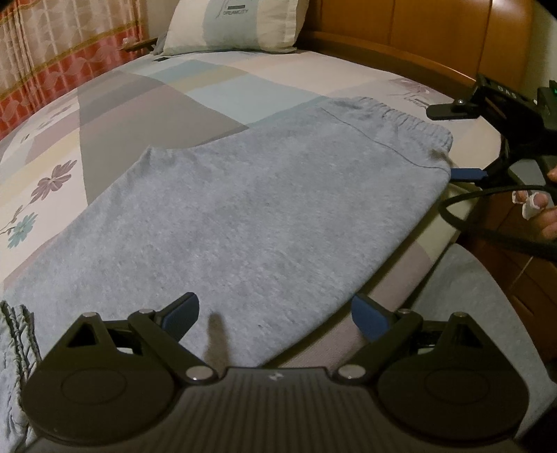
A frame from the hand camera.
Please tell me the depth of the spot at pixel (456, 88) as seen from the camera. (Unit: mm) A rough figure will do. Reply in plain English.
About 429 mm.
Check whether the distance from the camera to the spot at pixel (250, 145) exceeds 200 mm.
yes
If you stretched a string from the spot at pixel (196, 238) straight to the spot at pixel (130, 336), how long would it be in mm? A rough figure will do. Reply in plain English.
approx 138 mm
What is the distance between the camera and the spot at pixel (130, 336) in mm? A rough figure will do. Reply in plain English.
Looks like 80 mm.
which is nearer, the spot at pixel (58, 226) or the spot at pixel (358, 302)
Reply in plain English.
It looks like the spot at pixel (358, 302) is nearer.
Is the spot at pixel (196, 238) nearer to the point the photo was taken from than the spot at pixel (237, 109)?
yes
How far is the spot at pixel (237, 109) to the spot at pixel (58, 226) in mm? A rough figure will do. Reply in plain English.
317 mm
